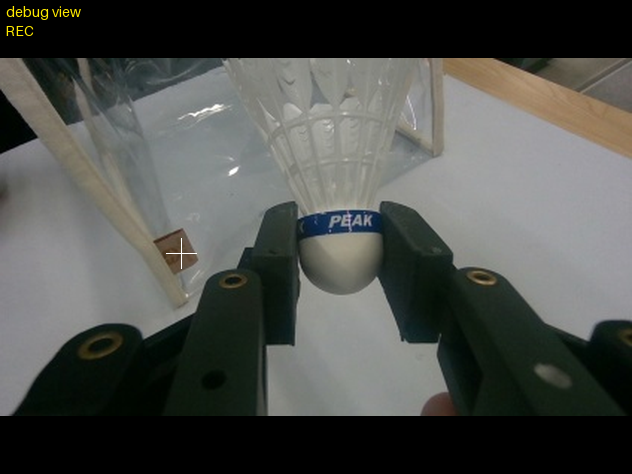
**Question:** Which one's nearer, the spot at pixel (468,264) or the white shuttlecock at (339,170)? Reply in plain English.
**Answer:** That would be the white shuttlecock at (339,170).

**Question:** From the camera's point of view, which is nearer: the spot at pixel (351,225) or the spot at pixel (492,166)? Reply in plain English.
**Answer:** The spot at pixel (351,225) sits closer.

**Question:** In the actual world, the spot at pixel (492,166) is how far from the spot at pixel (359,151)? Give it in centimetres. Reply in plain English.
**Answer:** Straight line: 22 cm.

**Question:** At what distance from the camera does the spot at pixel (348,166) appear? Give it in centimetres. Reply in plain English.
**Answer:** Depth: 10 cm.

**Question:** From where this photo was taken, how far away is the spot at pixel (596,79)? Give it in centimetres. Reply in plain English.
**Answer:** About 142 cm from the camera.

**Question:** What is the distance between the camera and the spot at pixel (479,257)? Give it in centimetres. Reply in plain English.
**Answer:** 22 cm.

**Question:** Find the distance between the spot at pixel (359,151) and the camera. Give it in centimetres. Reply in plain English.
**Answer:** Somewhere near 10 cm.

